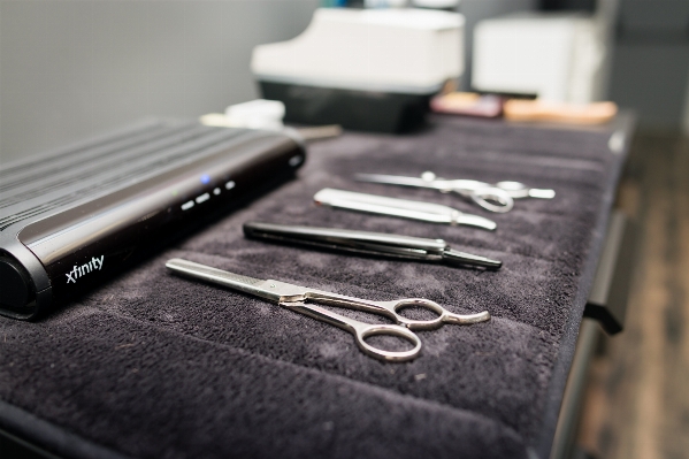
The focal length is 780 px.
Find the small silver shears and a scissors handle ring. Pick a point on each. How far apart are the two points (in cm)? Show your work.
Small silver shears: at (334, 299), depth ≈ 39.5 cm
Scissors handle ring: at (436, 310), depth ≈ 39.1 cm
Offset in the image plane ≈ 5.2 cm
Depth offset = 39.5 − 39.1 = 0.4 cm
Straight-line distance = √(offset in the image plane² + depth offset²) = √(5.2² + 0.4²) = 5.2 cm
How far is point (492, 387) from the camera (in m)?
0.346
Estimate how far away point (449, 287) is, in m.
0.416
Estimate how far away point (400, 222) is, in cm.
48.9
